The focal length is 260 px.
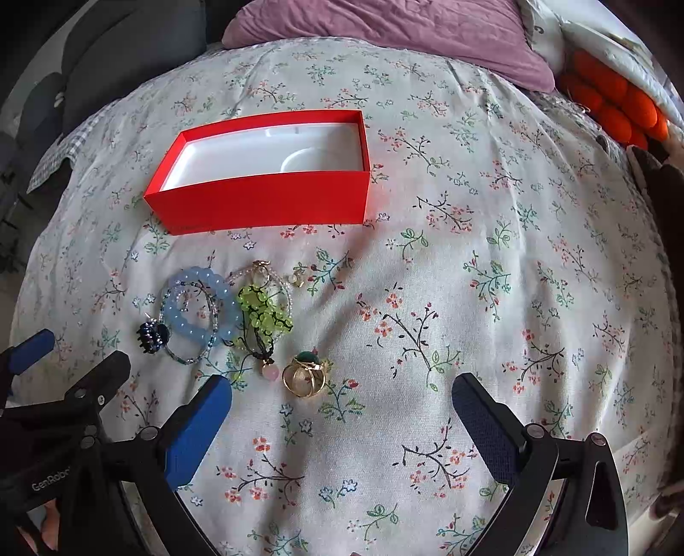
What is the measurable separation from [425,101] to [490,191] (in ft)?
0.55

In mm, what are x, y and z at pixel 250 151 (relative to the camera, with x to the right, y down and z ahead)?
(-81, -131, 194)

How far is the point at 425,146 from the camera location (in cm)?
23.9

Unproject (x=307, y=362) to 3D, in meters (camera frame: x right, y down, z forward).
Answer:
(-0.023, 0.039, 0.165)

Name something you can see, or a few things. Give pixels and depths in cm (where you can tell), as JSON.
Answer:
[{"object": "red box", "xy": [265, 200], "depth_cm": 17.5}, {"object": "blue bead bracelet", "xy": [200, 306]}, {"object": "gold ring", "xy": [305, 377]}]

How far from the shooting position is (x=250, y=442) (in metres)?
0.14

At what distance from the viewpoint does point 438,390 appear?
15.5 cm

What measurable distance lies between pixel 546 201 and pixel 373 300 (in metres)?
0.25

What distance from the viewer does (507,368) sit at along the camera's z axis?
161 mm

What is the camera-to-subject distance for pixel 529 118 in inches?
9.74

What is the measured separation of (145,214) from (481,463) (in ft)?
1.18

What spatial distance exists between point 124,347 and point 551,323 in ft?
1.16

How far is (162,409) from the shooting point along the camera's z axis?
144mm

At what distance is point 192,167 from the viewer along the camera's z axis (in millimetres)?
187

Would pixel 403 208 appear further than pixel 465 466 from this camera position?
Yes

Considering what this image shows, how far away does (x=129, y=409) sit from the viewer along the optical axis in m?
0.14

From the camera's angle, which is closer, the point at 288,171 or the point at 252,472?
the point at 252,472

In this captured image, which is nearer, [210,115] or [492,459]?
[492,459]
